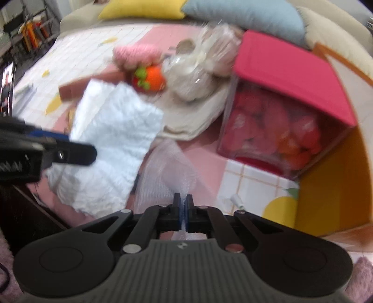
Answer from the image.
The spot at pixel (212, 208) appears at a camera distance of 4in.
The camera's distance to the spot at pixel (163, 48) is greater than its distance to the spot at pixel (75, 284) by 13in.
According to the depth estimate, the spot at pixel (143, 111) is 5in from the camera.
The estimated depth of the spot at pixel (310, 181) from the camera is 7in.
